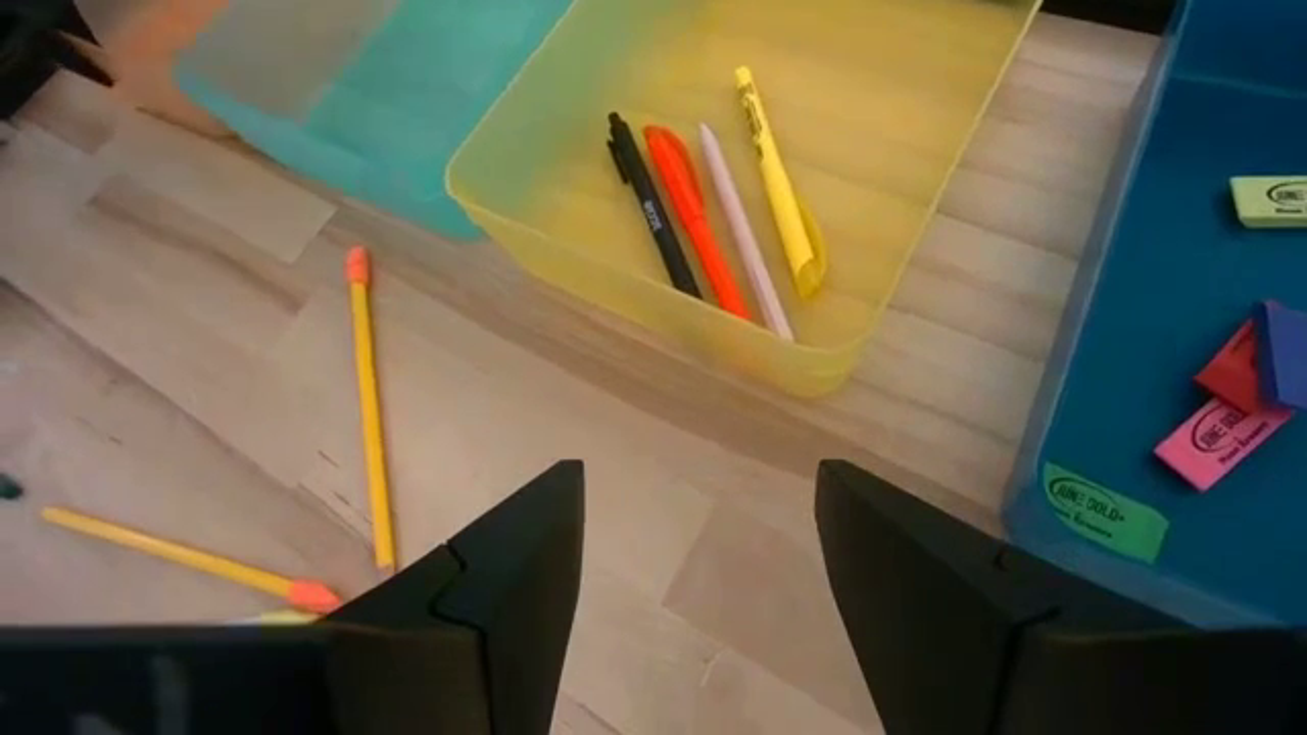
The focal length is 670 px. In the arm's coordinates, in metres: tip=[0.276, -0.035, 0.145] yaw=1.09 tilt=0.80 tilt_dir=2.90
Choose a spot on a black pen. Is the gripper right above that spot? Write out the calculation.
Black pen: pixel (648, 201)
Where the gripper would land: (779, 583)
Gap right in the picture: about -0.049 m
Gap up in the picture: about 0.179 m
Picture right, in the arm's axes = (cos(yaw), sin(yaw)) = (cos(1.09), sin(1.09)) = (0.462, 0.887)
Picture up, in the arm's axes = (-sin(yaw), cos(yaw)) = (-0.887, 0.462)
Move = gap right * picture right + gap up * picture up = -0.049 * (0.462, 0.887) + 0.179 * (-0.887, 0.462) = (-0.181, 0.039) m
Goal = tip + move = (0.276, -0.035) + (-0.181, 0.039) = (0.095, 0.004) m
Distance to move = sqrt((-0.181)^2 + 0.039^2) = 0.185 m
Lined up (within 0.02 m)? 0.185 >= 0.02, so no
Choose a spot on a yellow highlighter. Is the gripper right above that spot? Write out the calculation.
Yellow highlighter: pixel (779, 194)
Where the gripper would land: (779, 583)
Gap right in the picture: about 0.014 m
Gap up in the picture: about 0.173 m
Picture right, in the arm's axes = (cos(yaw), sin(yaw)) = (cos(1.09), sin(1.09)) = (0.462, 0.887)
Picture up, in the arm's axes = (-sin(yaw), cos(yaw)) = (-0.887, 0.462)
Move = gap right * picture right + gap up * picture up = 0.014 * (0.462, 0.887) + 0.173 * (-0.887, 0.462) = (-0.147, 0.092) m
Goal = tip + move = (0.276, -0.035) + (-0.147, 0.092) = (0.129, 0.057) m
Distance to move = sqrt((-0.147)^2 + 0.092^2) = 0.173 m
Lined up (within 0.02 m)? 0.173 >= 0.02, so no
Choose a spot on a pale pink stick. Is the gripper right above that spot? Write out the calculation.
Pale pink stick: pixel (748, 254)
Where the gripper would land: (779, 583)
Gap right in the picture: about -0.004 m
Gap up in the picture: about 0.144 m
Picture right, in the arm's axes = (cos(yaw), sin(yaw)) = (cos(1.09), sin(1.09)) = (0.462, 0.887)
Picture up, in the arm's axes = (-sin(yaw), cos(yaw)) = (-0.887, 0.462)
Move = gap right * picture right + gap up * picture up = -0.004 * (0.462, 0.887) + 0.144 * (-0.887, 0.462) = (-0.130, 0.063) m
Goal = tip + move = (0.276, -0.035) + (-0.130, 0.063) = (0.146, 0.028) m
Distance to move = sqrt((-0.130)^2 + 0.063^2) = 0.144 m
Lined up (within 0.02 m)? 0.144 >= 0.02, so no
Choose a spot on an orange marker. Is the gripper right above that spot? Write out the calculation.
Orange marker: pixel (691, 207)
Where the gripper would land: (779, 583)
Gap right in the picture: about -0.028 m
Gap up in the picture: about 0.171 m
Picture right, in the arm's axes = (cos(yaw), sin(yaw)) = (cos(1.09), sin(1.09)) = (0.462, 0.887)
Picture up, in the arm's axes = (-sin(yaw), cos(yaw)) = (-0.887, 0.462)
Move = gap right * picture right + gap up * picture up = -0.028 * (0.462, 0.887) + 0.171 * (-0.887, 0.462) = (-0.165, 0.054) m
Goal = tip + move = (0.276, -0.035) + (-0.165, 0.054) = (0.111, 0.019) m
Distance to move = sqrt((-0.165)^2 + 0.054^2) = 0.174 m
Lined up (within 0.02 m)? 0.174 >= 0.02, so no
